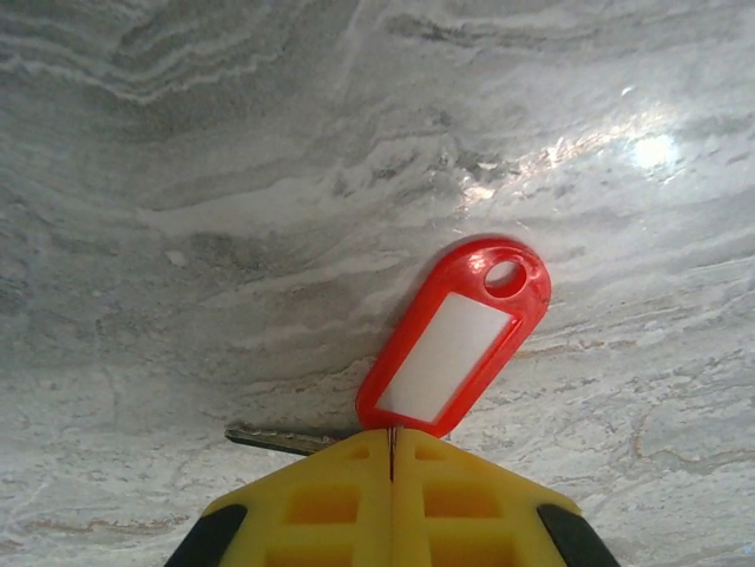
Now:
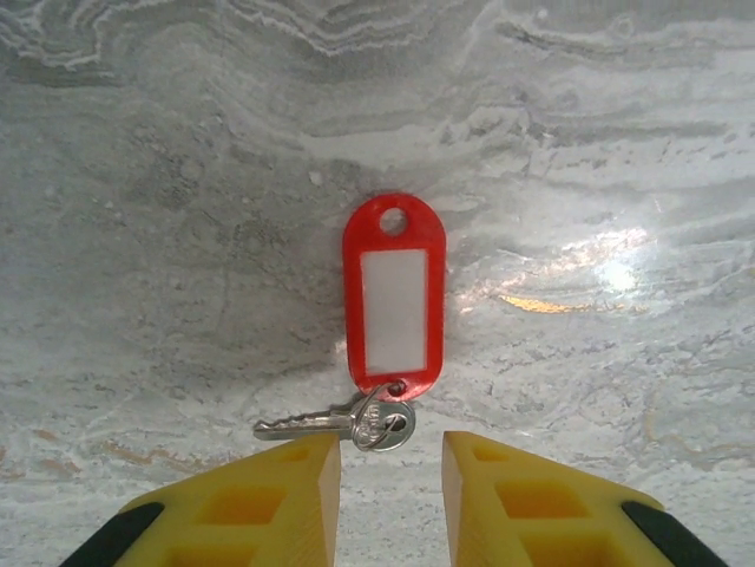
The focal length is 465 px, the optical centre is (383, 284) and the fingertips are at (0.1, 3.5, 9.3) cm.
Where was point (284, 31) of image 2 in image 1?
[65, 78]
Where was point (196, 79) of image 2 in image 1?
out of view
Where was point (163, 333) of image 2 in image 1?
[56, 429]
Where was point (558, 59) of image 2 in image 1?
[491, 59]
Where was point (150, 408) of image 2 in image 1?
[71, 491]
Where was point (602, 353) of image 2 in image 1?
[579, 390]
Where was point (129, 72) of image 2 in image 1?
out of view
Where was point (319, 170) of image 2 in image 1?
[178, 249]
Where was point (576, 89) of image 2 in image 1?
[522, 97]
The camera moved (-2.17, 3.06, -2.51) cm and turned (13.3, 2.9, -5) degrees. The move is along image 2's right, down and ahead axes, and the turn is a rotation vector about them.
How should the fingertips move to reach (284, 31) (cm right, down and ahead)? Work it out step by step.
In image 1: (65, 78)
Lens distortion: small
With the camera's turn undone = (65, 78) rotated by (-13.3, -2.9, 5) degrees = (70, 166)
Disparity in x = 70 - 284 = -214 px
Pixels from centre = 70 - 383 = -313 px
Depth = (focal length · move right - pixels from centre · move ahead) / disparity = (465 · (-2.17) - (-313) · (-2.51)) / (-214) = (-1009.05 - 785.63) / (-214) = -1794.68 / (-214) = 8.4 cm
Right of the camera = (x - centre x) · depth / focal length = (284 - 383) · 8.4 / 465 = -1.8 cm
Down from the camera = (y - centre y) · depth / focal length = (31 - 284) · 8.4 / 465 = -4.6 cm
Offset = (right, down, depth) - fingertips = (-1.8, -4.6, 8.4) - (0.1, 3.5, 9.3) = (-1.9, -8.1, -0.9) cm
Would closing now pinch that exact spot? no
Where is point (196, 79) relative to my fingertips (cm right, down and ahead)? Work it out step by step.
In image 1: out of view, so can't triangulate
Estimated depth ≈ 8.4 cm
Right of the camera = (x - centre x) · depth / focal length = (196 - 383) · 8.4 / 465 = -3.4 cm
Down from the camera = (y - centre y) · depth / focal length = (79 - 284) · 8.4 / 465 = -3.7 cm
Offset = (right, down, depth) - fingertips = (-3.4, -3.7, 8.4) - (0.1, 3.5, 9.3) = (-3.5, -7.2, -0.9) cm
Would closing now pinch that exact spot? no
